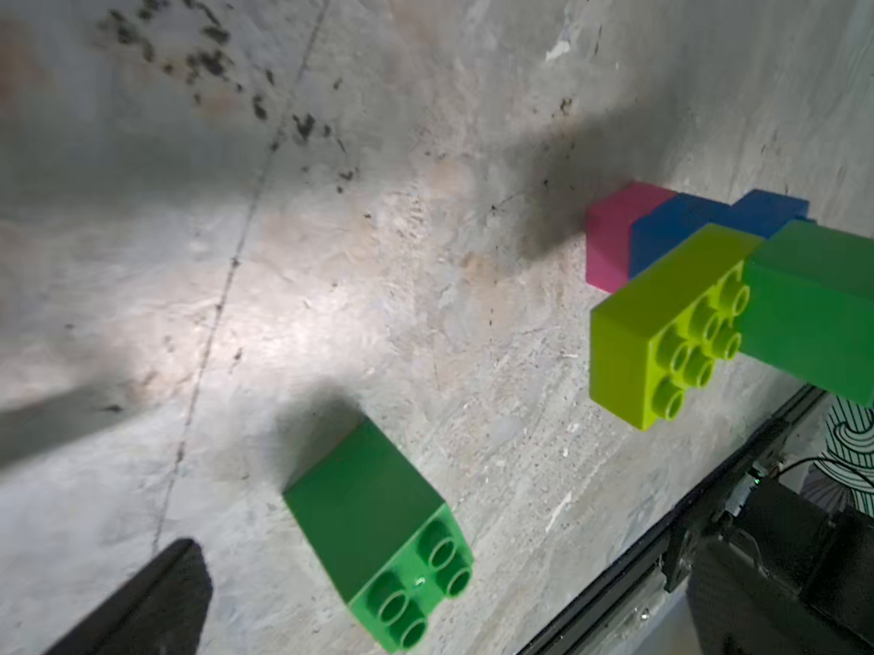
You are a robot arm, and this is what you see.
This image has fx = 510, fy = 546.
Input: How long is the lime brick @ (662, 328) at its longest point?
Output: Around 68 mm.
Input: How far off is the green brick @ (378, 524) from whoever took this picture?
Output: Around 132 mm.
